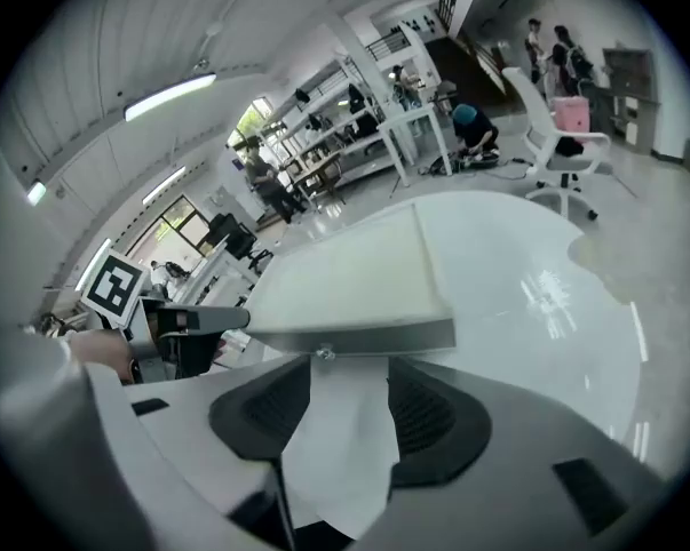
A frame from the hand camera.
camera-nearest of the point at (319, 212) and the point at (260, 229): the point at (319, 212)
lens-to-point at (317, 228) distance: 2.44m
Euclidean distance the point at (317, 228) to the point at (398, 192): 1.22m
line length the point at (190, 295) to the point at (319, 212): 2.54m
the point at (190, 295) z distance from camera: 0.69m
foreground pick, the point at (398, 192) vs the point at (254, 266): the point at (398, 192)
